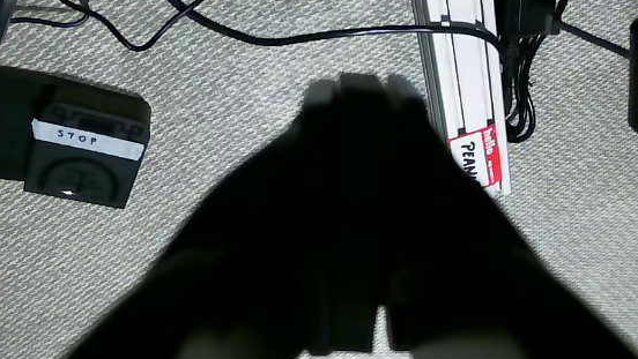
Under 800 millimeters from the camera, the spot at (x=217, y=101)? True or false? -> True.
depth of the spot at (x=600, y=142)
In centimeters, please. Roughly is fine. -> That's 73 centimeters.
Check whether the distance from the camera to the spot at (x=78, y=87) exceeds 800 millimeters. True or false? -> False.
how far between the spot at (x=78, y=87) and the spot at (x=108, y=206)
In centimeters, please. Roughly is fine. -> Roughly 12 centimeters.
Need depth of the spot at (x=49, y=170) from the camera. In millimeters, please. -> It's 570 millimeters away.
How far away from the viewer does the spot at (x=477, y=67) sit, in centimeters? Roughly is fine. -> About 57 centimeters from the camera.
